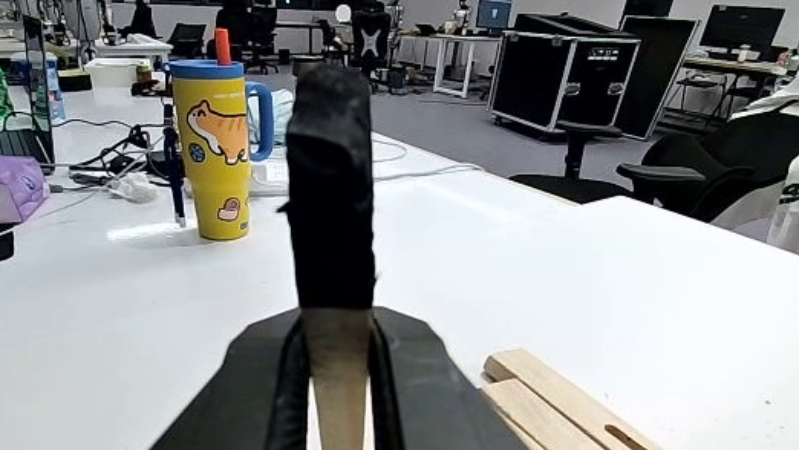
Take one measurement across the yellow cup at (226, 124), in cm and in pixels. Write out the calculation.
True size: about 20.4 cm
Edge pixels: (217, 64), (243, 235)
Apparent size = sqrt((243 - 217)^2 + (235 - 64)^2) = 173 px
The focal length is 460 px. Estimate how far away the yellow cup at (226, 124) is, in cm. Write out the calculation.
Depth = focal length * true size / apparent size = 460 * 20.4 / 173 = 54.2 cm
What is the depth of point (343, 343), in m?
0.085
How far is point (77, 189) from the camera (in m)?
0.752
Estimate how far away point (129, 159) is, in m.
0.829
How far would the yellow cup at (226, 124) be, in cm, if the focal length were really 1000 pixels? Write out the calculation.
Depth = focal length * true size / apparent size = 1000 * 20.4 / 173 = 117.9 cm
